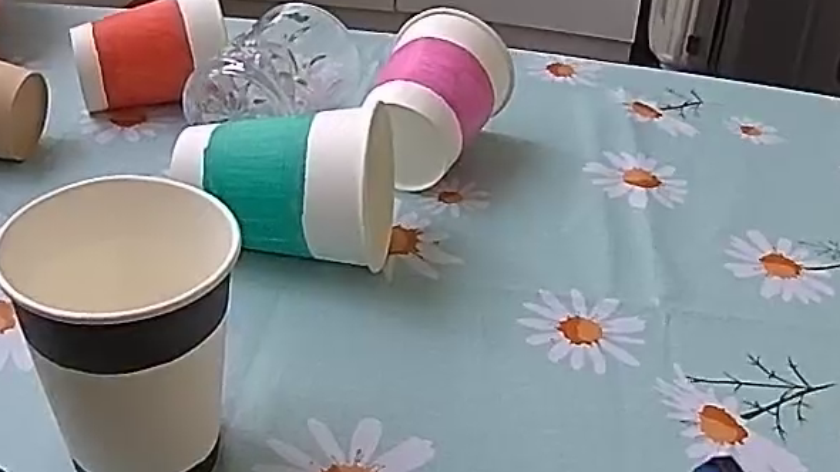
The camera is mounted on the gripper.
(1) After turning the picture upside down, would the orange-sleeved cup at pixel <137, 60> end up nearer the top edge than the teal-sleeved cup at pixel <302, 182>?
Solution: no
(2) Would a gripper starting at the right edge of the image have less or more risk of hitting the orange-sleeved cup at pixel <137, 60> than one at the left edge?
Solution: less
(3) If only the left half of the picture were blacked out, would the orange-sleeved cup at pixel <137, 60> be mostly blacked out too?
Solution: yes
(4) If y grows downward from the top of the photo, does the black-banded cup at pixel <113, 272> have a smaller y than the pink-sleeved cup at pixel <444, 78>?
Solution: no
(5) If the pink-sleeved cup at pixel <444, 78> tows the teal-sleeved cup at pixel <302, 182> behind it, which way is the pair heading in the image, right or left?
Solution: right
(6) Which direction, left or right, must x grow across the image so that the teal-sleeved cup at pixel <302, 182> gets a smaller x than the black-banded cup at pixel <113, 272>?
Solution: left
